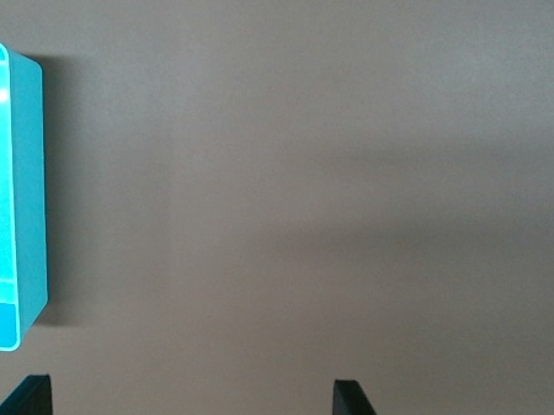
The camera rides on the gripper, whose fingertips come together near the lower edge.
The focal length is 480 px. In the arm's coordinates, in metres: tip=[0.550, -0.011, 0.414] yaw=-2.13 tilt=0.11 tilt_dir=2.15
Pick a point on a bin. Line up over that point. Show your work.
Bin: pixel (28, 208)
Where the gripper would land: (230, 211)
Gap right in the image ~ -0.220 m
Gap up in the image ~ 0.016 m
Image right, in the arm's axes = (cos(yaw), sin(yaw)) = (cos(-2.13), sin(-2.13)) = (-0.531, -0.848)
Image up, in the arm's axes = (-sin(yaw), cos(yaw)) = (0.848, -0.531)
Move = gap right * image right + gap up * image up = -0.220 * (-0.531, -0.848) + 0.016 * (0.848, -0.531) = (0.130, 0.178) m
Target = tip + move = (0.550, -0.011) + (0.130, 0.178) = (0.680, 0.167) m
Distance to move = sqrt(0.130**2 + 0.178**2) = 0.220 m
Lined up before the move (within 0.02 m)? 0.220 >= 0.02, so no
